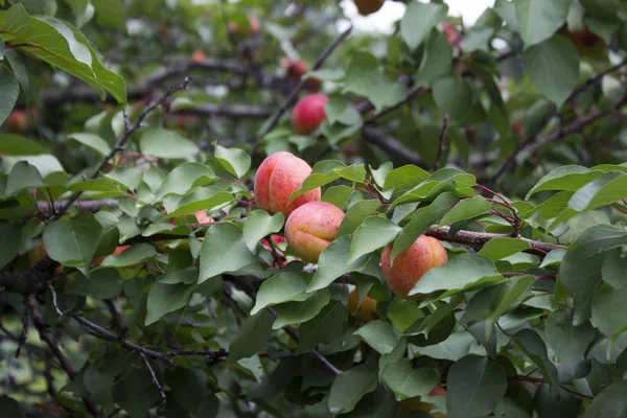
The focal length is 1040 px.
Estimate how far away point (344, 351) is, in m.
0.91
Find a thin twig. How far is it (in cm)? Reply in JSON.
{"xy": [125, 139], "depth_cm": 91.9}
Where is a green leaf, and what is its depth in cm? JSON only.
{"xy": [459, 276], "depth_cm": 67.6}
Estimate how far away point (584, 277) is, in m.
0.66
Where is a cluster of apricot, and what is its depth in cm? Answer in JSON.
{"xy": [325, 225], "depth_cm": 74.5}
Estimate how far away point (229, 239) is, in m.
0.76
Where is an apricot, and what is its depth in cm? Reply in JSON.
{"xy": [282, 183], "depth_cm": 78.9}
